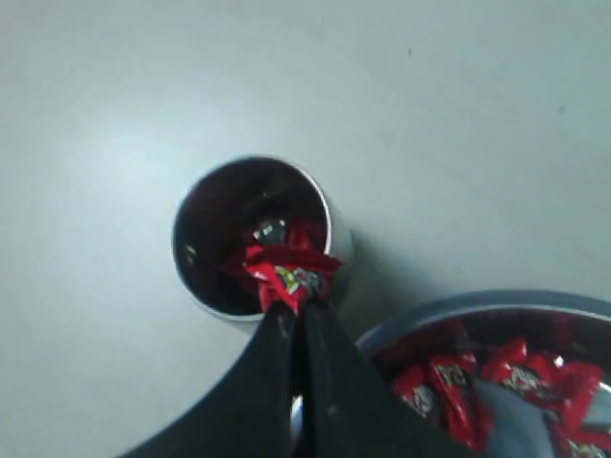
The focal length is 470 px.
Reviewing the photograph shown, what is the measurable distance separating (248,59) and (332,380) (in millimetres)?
253

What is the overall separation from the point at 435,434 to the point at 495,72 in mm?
238

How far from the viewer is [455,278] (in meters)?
0.234

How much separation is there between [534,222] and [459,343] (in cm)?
7.1

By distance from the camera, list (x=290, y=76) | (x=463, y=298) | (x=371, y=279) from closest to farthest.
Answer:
(x=463, y=298)
(x=371, y=279)
(x=290, y=76)

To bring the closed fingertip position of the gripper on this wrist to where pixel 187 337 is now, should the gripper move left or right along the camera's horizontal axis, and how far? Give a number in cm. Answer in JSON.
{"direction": "left", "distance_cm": 6.2}

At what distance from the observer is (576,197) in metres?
0.233

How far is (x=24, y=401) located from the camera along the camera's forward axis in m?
0.262

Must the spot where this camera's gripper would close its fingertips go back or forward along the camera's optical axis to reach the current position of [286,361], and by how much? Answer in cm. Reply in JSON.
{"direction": "back", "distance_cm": 3.3}

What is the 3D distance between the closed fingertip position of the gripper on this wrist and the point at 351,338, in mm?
123

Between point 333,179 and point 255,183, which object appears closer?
point 255,183

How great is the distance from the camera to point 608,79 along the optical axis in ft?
0.809

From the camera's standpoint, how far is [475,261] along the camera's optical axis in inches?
9.21

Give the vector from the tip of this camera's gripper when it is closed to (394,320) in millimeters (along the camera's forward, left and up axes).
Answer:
(80, -39, -15)

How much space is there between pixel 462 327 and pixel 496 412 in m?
0.044

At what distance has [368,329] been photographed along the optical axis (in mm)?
235

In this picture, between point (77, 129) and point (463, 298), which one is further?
point (77, 129)

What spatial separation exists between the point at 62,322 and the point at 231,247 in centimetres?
12.4

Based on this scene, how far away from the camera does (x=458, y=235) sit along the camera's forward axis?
23.9 centimetres

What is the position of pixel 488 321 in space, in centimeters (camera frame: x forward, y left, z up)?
(20.1, -7.8, -4.8)

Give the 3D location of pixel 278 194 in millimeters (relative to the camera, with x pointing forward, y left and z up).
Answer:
(215, 12, 7)

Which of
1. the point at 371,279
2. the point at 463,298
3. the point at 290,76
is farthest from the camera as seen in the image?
the point at 290,76

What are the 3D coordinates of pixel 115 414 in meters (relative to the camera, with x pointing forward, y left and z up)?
(0.248, 0.098, -0.108)

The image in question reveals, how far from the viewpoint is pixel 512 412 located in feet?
0.692

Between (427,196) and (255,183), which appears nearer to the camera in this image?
(255,183)

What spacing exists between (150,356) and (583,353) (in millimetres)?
210

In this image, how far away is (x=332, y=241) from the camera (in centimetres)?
17.6
